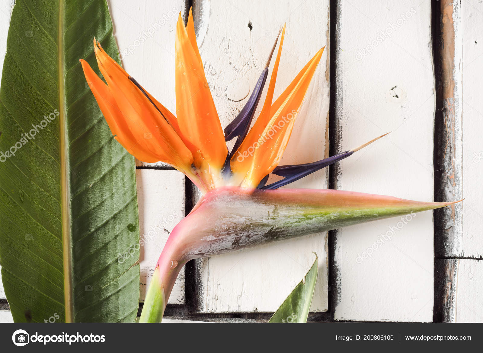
Tip to tip, the orange petal seen at (196, 104) measures about 3.9 inches.
The 3D distance between the bird of paradise flower seen at (222, 166) and the orange petal seen at (196, 104) comes to 1.7 inches.
The real-world width of the orange petal seen at (196, 104) is close to 0.9 inches.
The width of the bird of paradise flower seen at (222, 166) is 9.7 inches.
The z-distance from the camera to the orange petal seen at (196, 104) is 8.9 inches.
